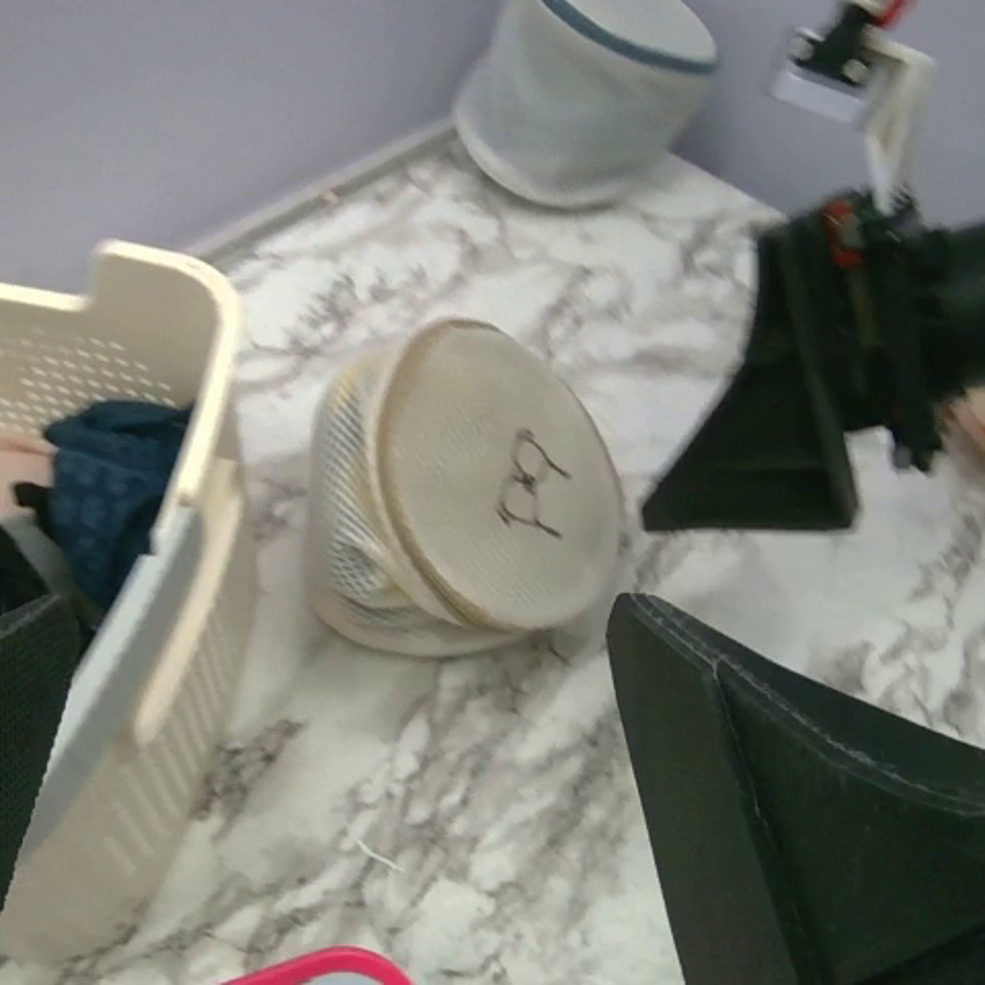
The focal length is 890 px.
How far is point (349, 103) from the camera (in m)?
0.711
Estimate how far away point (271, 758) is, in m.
0.445
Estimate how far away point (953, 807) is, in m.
0.063
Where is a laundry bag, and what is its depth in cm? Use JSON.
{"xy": [583, 91], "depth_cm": 63.5}
